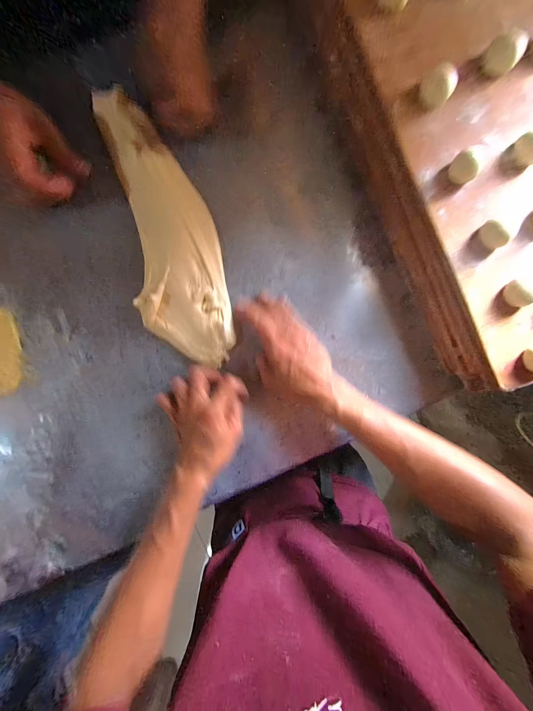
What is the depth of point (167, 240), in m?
0.319
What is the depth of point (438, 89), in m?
0.270
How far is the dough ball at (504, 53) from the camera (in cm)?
28.1
